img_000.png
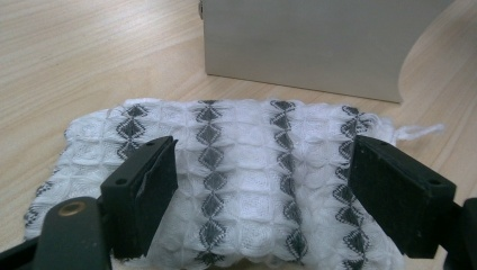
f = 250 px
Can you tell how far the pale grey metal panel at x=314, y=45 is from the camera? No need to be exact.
Roughly 136 mm from the viewpoint.
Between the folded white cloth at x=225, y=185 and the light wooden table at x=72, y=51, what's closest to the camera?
The folded white cloth is nearer.
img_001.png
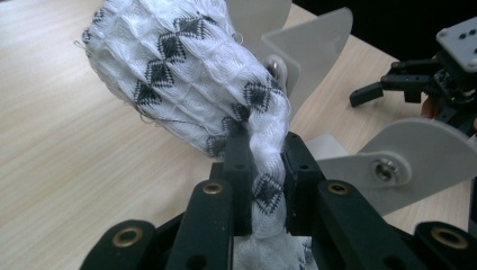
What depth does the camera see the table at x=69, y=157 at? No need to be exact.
The camera is 215 mm from the table at x=69, y=157.
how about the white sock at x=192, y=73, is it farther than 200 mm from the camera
Nope
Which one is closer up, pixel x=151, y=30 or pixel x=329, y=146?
Pixel x=151, y=30 is in front.
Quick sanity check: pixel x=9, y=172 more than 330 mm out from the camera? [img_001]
Nope
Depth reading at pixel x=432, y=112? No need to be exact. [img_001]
Depth: 283 mm.
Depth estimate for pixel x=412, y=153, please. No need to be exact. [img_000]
I'd estimate 152 mm.
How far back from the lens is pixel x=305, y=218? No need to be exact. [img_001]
Around 80 mm.
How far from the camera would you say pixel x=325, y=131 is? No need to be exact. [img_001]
The depth is 293 mm.
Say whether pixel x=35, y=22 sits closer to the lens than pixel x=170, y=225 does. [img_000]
Nope
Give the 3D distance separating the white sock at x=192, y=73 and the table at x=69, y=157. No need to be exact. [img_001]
About 187 mm.
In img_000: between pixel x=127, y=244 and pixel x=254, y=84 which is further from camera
Pixel x=254, y=84, by depth.
